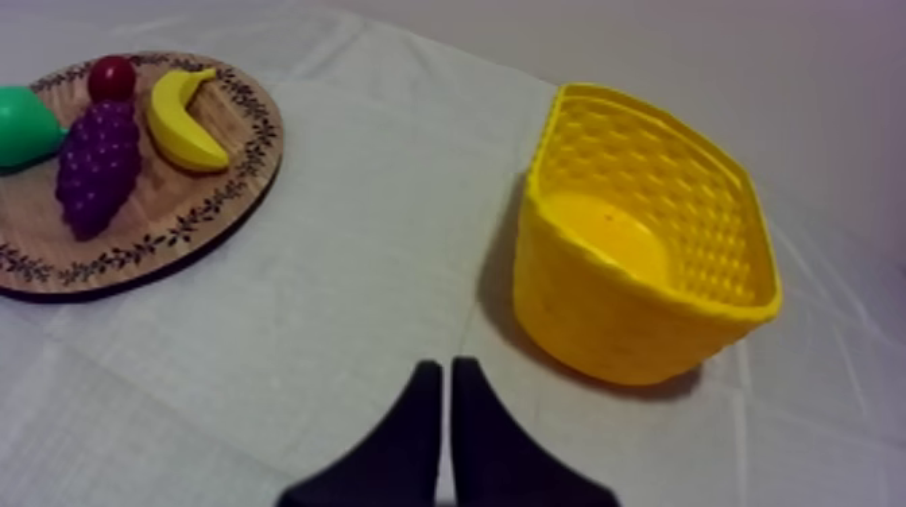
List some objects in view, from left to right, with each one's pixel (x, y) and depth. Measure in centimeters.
- purple toy grapes: [100, 159], 28.0 cm
- red toy fruit: [112, 77], 35.0 cm
- round wooden tray: [171, 219], 31.0 cm
- yellow toy banana: [175, 132], 33.0 cm
- yellow plastic basket: [643, 250], 43.8 cm

